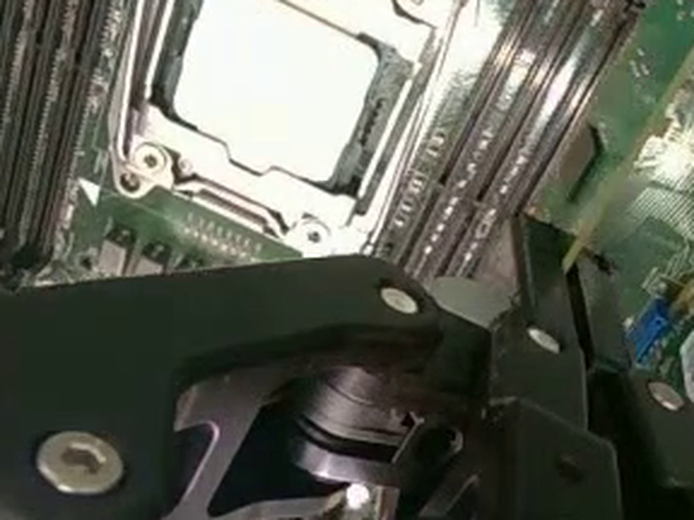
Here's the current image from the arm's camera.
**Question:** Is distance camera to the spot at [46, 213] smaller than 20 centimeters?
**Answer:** no

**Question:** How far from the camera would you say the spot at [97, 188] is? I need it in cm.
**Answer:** 27.4 centimeters

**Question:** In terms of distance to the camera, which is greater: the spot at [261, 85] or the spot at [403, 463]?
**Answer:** the spot at [261, 85]

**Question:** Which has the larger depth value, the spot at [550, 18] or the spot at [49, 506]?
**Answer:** the spot at [550, 18]

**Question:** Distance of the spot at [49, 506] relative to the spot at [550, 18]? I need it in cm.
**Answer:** 18.0 centimeters

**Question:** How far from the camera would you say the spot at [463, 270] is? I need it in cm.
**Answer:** 25.7 centimeters

